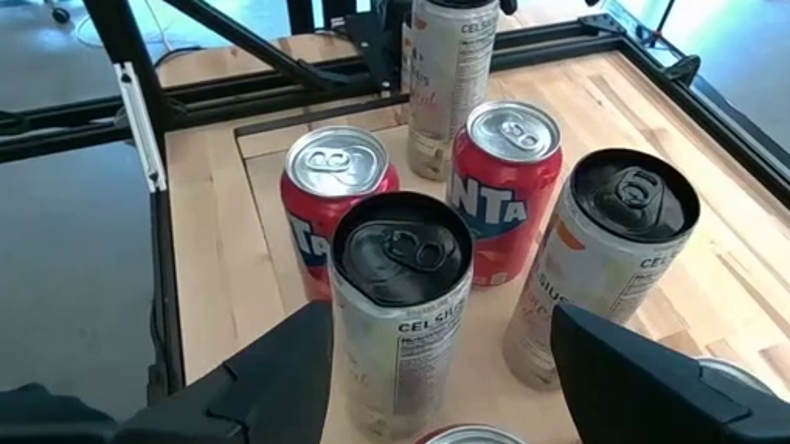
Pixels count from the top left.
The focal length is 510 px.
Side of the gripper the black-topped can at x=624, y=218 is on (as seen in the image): right
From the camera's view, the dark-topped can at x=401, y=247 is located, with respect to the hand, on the left.
